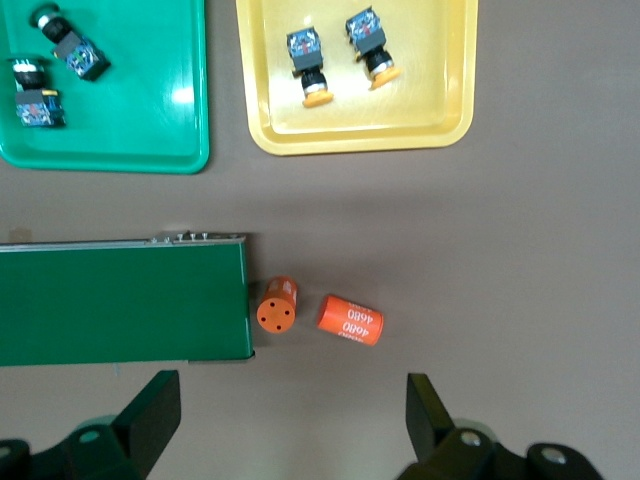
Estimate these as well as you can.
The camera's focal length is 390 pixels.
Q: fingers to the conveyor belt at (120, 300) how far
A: 14.8 inches
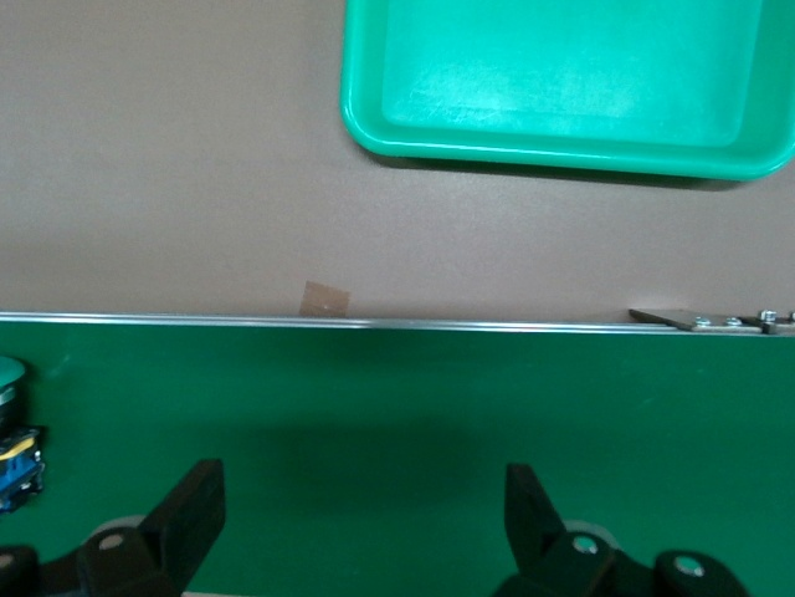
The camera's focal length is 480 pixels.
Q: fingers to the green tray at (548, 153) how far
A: 7.6 inches
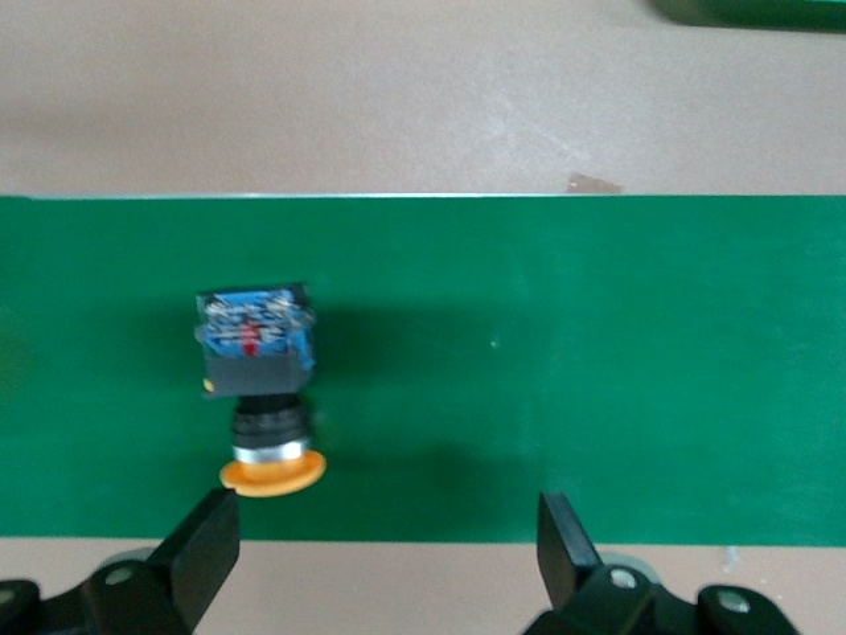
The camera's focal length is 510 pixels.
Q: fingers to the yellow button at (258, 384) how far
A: 2.6 inches
